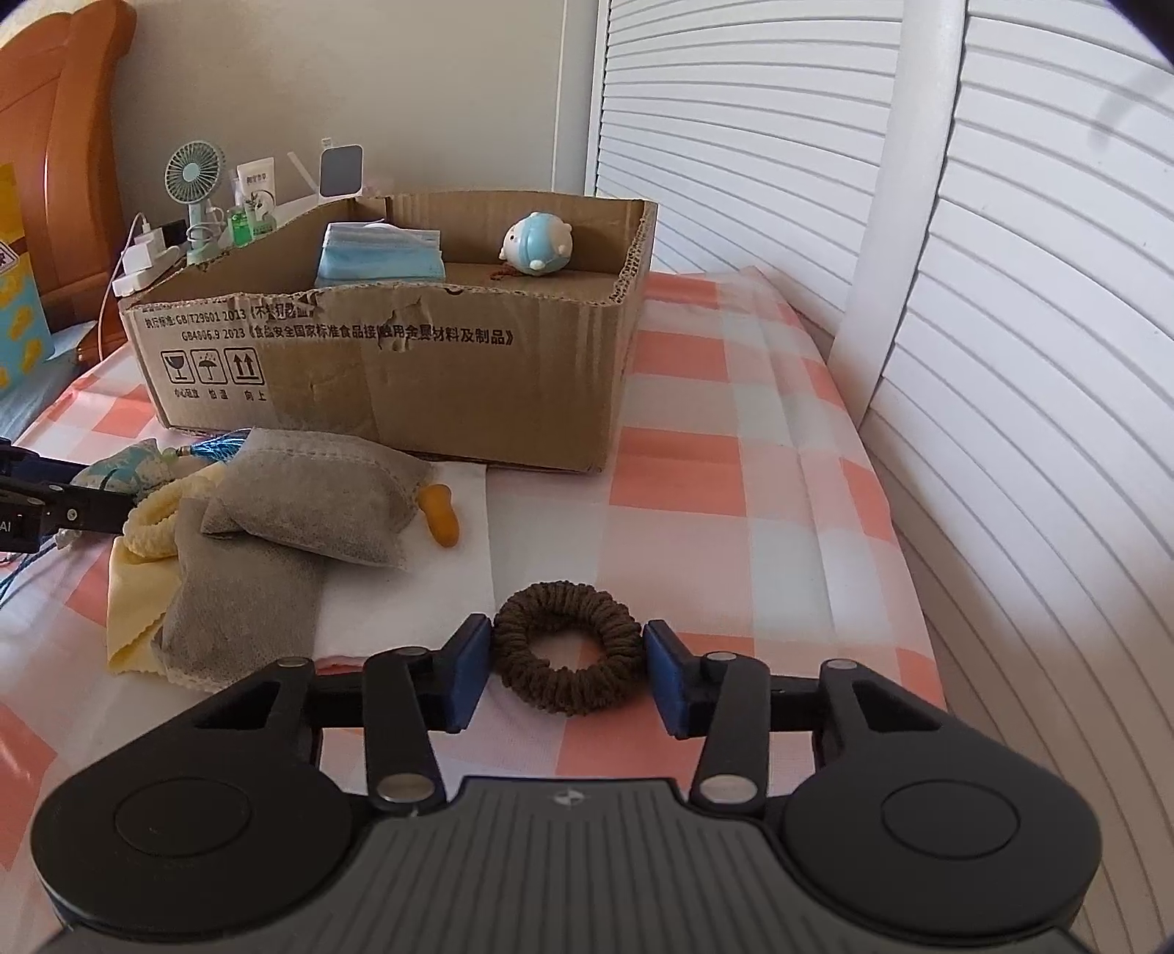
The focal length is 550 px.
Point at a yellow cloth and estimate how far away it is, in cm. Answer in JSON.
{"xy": [144, 588], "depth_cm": 16.3}
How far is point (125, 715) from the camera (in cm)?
13.0
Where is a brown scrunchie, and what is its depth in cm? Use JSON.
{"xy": [544, 607], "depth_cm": 14.9}
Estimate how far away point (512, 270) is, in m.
0.384
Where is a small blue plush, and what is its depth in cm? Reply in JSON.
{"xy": [536, 246], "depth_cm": 34.8}
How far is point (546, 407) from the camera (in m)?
0.203
